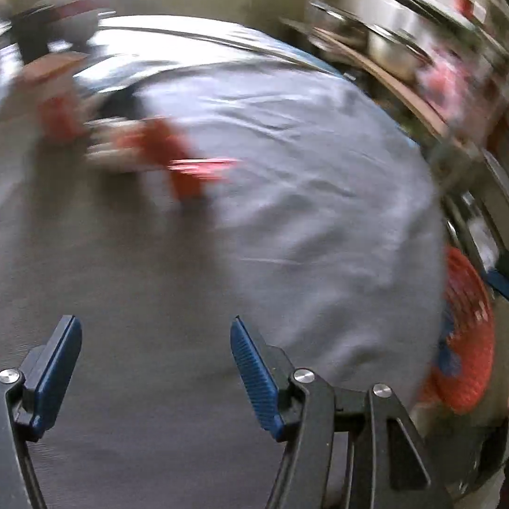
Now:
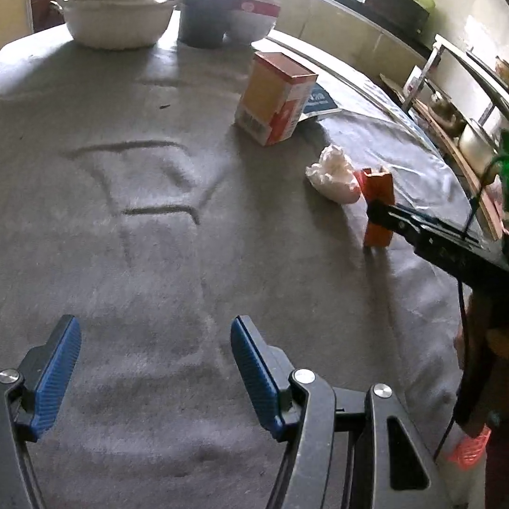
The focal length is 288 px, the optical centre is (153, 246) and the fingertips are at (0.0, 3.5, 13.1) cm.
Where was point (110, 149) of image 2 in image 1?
out of view
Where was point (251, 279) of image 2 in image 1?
[27, 282]
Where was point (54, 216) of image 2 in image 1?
out of view
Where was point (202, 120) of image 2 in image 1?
[10, 147]
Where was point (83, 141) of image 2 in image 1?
out of view
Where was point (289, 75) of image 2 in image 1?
[37, 76]
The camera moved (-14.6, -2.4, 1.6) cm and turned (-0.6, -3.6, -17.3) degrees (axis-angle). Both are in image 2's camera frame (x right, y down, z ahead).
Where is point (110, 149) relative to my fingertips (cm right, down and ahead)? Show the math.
In image 1: out of view, so can't triangulate
Depth by eye ≈ 22.5 cm
Right of the camera ≈ -3.6 cm
Down from the camera ≈ -7.9 cm
From the fingertips = (right, down, depth) − fingertips = (-3.6, -7.9, 22.5) − (0.0, 3.5, 13.1) = (-3.6, -11.4, 9.4) cm
Would closing now pinch that exact spot? no
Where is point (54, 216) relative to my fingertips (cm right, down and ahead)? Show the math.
In image 1: out of view, so can't triangulate
Depth by eye ≈ 18.9 cm
Right of the camera ≈ -6.8 cm
Down from the camera ≈ -2.1 cm
From the fingertips = (right, down, depth) − fingertips = (-6.8, -2.1, 18.9) − (0.0, 3.5, 13.1) = (-6.8, -5.6, 5.8) cm
Would closing now pinch that exact spot? no
